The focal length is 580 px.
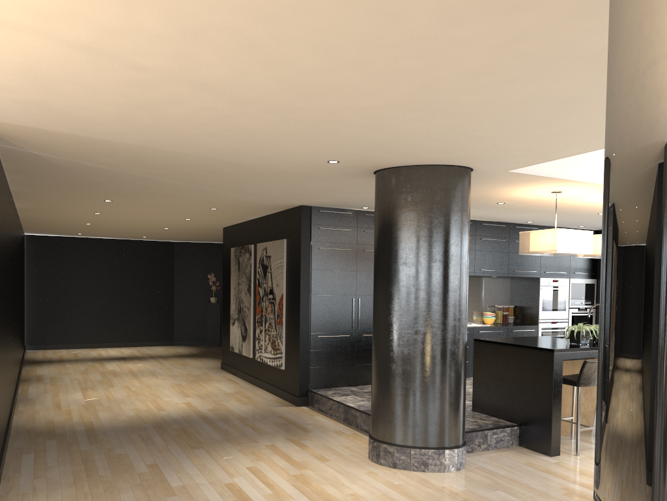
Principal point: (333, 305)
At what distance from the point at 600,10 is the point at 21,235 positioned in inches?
452

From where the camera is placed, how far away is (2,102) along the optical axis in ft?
11.4

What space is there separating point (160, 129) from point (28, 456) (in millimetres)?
3437

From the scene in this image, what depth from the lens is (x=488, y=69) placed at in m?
2.83

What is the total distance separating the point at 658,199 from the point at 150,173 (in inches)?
229

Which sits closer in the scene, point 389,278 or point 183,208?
point 389,278

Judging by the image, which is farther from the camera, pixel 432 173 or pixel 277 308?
pixel 277 308

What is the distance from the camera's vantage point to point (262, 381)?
9064mm

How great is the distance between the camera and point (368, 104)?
3.40m

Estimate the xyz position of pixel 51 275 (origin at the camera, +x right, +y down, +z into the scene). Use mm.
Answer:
(-6766, -719, 13778)

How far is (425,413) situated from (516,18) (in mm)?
3551

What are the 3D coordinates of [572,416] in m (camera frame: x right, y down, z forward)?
(2.63, 1.21, 6.31)

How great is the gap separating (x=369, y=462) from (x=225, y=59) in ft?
12.7

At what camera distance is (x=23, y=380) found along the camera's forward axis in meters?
9.53

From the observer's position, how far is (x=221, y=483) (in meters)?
4.80

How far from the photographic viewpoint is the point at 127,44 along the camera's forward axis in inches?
103

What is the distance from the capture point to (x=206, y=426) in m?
6.69

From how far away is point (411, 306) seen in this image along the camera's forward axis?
515 cm

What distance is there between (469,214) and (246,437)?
3289 mm

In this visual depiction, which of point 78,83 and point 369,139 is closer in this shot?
point 78,83

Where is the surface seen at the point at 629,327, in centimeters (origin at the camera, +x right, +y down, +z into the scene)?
(22, 2, 43)

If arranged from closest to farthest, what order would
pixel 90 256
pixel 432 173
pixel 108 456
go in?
1. pixel 432 173
2. pixel 108 456
3. pixel 90 256

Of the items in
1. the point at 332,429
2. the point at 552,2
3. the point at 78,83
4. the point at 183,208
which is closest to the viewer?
the point at 552,2
